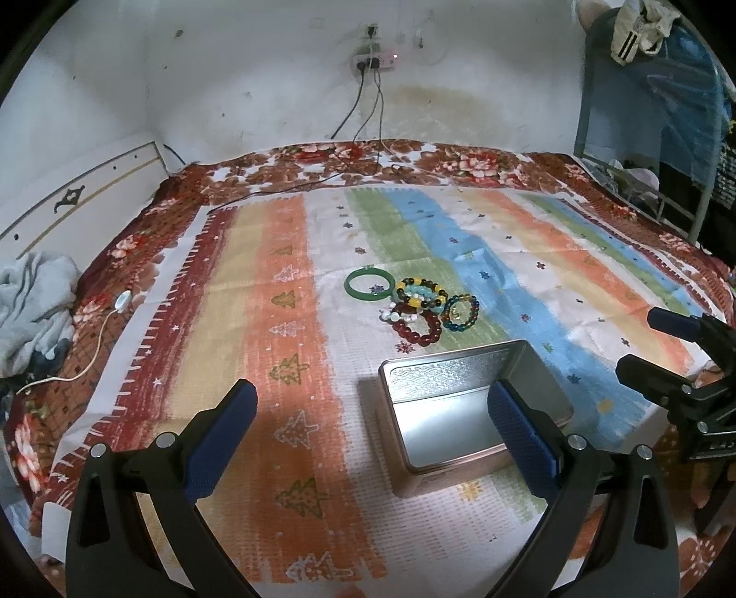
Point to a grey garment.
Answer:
(32, 304)

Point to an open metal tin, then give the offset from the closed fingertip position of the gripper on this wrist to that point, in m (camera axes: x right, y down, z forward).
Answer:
(391,414), offset (0.013, 0.038, 0.046)

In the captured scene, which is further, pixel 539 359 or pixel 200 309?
pixel 200 309

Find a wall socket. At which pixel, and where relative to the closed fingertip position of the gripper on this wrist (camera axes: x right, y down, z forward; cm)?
(373, 60), offset (0.2, -93.3, 62.5)

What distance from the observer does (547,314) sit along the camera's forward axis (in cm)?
36.1

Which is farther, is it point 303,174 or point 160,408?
point 303,174

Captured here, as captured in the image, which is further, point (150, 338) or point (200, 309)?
point (200, 309)

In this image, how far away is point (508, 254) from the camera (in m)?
0.500

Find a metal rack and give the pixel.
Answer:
(644,138)

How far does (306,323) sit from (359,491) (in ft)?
0.696

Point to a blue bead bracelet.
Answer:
[461, 313]

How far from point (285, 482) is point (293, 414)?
69 millimetres

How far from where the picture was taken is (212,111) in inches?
32.79

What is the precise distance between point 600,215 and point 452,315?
0.987 m

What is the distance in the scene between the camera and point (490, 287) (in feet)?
1.370

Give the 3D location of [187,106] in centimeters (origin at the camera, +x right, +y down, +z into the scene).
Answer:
(-78.4, -83.8, 78.2)

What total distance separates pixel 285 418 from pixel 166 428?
12.7 cm

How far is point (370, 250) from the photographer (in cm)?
49.4

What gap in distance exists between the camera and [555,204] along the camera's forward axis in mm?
834

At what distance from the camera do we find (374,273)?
43.7 cm

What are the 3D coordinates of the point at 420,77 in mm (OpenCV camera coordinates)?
(199, -948, 894)

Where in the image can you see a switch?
(122,300)

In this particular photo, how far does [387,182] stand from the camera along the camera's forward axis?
0.820m
